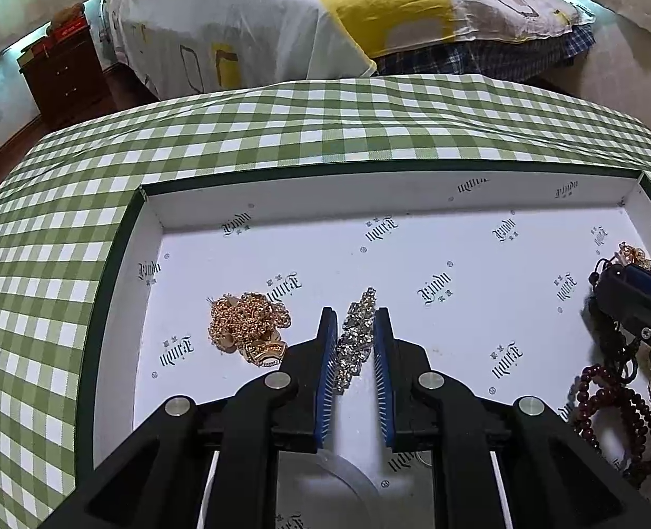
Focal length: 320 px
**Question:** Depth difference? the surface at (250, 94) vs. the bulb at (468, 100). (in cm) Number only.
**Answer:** not in view

**Question:** Does the photo show a green-rimmed tray?
**Answer:** yep

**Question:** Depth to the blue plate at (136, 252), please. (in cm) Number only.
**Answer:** no blue plate visible

